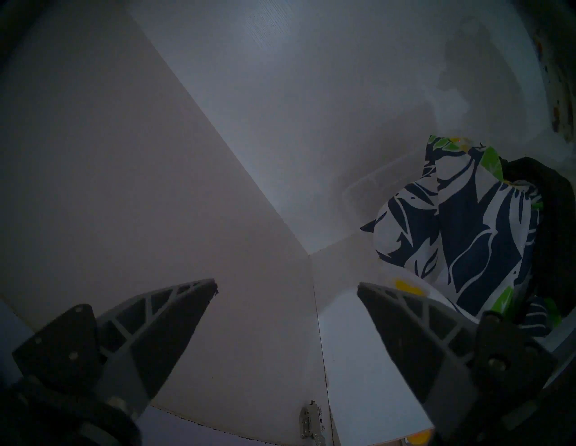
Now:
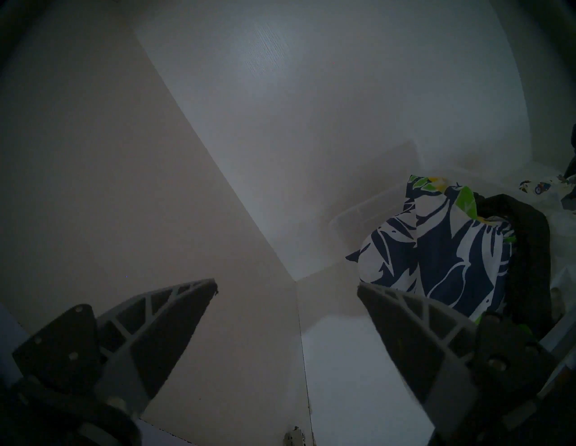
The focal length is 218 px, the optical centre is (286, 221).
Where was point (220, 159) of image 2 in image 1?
[224, 134]
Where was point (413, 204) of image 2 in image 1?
[434, 167]
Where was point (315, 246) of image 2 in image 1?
[328, 218]
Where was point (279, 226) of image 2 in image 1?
[290, 200]
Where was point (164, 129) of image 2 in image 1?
[162, 107]
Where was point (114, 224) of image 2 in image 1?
[114, 211]
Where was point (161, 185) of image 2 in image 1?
[163, 166]
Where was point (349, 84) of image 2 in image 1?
[357, 42]
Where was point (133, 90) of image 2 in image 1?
[127, 71]
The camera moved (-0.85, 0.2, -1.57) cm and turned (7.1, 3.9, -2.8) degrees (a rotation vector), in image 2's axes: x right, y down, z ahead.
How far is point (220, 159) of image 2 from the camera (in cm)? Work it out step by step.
In image 1: (224, 134)
Lens distortion: small
With the camera's turn undone = (224, 134) rotated by (-7.1, -3.9, 2.8) degrees = (214, 159)
Disparity in x = 214 - 220 = -6 px, too small to triangulate
Estimated depth ≈ 53.6 cm
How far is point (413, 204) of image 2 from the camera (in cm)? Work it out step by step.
In image 1: (434, 167)
Lens distortion: too large to triangulate
Estimated depth ≈ 20.3 cm
